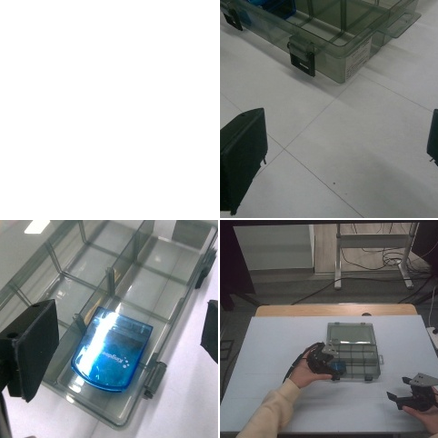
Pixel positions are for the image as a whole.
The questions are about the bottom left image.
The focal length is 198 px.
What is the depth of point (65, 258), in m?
0.214
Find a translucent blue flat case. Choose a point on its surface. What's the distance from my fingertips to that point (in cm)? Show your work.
Where the fingertips would meet: at (126, 320), depth: about 10.8 cm
Translucent blue flat case: at (112, 352), depth: about 15.8 cm
Forward = object depth - fingertip depth = 15.8 - 10.8 = 5.0 cm
Right of the fingertips: about -1.0 cm
Down from the fingertips: about 2.3 cm
Straight-line distance = sqrt(forward^2 + right^2 + down^2) = sqrt(5.0^2 + (-1.0)^2 + 2.3^2) = 5.6 cm
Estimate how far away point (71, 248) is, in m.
0.218
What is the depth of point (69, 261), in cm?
21.2
